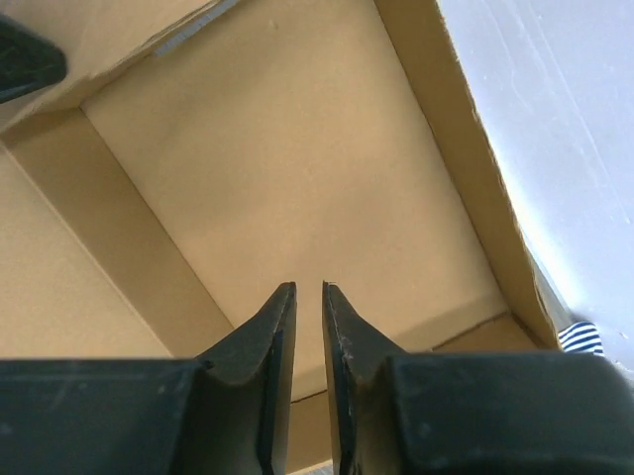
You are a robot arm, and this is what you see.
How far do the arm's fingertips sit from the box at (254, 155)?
~118 millimeters

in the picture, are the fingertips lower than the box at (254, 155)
yes

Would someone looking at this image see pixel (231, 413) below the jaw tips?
yes

